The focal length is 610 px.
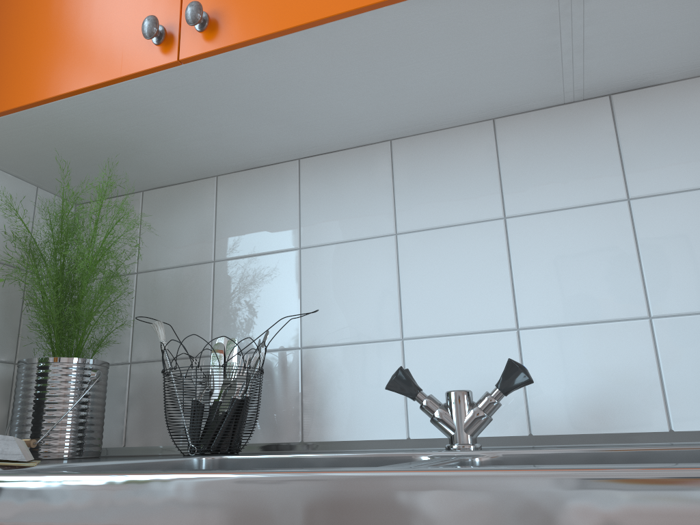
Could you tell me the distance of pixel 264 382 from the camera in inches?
42.8

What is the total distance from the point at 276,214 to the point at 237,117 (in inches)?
8.4

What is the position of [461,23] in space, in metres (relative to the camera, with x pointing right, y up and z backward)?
(0.17, 0.31, -0.82)

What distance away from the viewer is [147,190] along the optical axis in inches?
51.8

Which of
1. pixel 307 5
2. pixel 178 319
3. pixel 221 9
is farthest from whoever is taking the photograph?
pixel 178 319

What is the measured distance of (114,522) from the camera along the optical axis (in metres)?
0.36

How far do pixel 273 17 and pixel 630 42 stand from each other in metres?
0.51

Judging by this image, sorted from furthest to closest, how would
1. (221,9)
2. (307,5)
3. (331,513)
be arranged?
(221,9)
(307,5)
(331,513)

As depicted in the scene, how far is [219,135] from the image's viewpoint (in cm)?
109

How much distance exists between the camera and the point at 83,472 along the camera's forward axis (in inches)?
15.2

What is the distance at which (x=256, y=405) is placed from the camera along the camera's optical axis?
1.02 meters

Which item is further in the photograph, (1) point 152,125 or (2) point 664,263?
(1) point 152,125

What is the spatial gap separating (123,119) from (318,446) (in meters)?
0.64

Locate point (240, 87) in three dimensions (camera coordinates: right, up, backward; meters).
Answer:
(-0.14, 0.26, -0.95)

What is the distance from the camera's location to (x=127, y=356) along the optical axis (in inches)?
47.8

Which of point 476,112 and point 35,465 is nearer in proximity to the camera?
point 35,465

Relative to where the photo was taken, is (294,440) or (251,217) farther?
(251,217)

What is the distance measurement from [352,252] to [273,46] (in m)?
0.39

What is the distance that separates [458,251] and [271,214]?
37 cm

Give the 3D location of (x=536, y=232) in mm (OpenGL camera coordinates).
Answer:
(331, 37, -978)

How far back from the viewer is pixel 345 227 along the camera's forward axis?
3.64 feet

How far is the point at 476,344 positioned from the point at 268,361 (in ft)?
1.22

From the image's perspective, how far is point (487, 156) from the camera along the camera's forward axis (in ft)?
3.43
